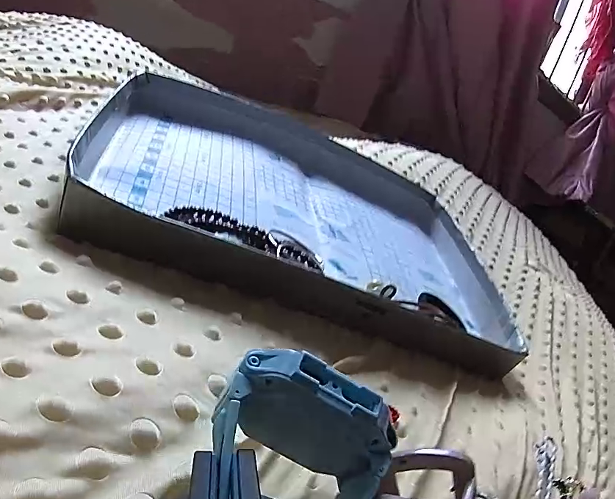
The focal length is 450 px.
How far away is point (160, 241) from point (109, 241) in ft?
0.088

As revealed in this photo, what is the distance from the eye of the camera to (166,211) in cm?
26.6

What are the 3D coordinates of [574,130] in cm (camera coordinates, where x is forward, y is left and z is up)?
(131.1, -91.7, 44.7)

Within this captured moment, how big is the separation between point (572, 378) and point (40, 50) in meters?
0.630

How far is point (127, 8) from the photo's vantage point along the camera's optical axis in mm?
971

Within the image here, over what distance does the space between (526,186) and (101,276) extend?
1.434 metres

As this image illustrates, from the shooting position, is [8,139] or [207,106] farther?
[207,106]

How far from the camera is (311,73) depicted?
113.2cm

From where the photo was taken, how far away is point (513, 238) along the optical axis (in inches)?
23.76

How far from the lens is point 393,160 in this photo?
22.71 inches

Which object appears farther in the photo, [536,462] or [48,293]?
[536,462]

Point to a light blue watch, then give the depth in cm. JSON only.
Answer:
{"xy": [311, 420], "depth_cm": 12.0}

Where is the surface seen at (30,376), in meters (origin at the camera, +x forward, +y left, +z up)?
(0.117, 0.086, -0.037)

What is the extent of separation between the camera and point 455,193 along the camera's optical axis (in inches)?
23.64

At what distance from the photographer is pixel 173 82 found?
402 millimetres

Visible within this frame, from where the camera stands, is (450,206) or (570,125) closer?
(450,206)

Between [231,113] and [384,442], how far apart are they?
37.5 centimetres

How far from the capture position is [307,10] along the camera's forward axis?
1.068 metres
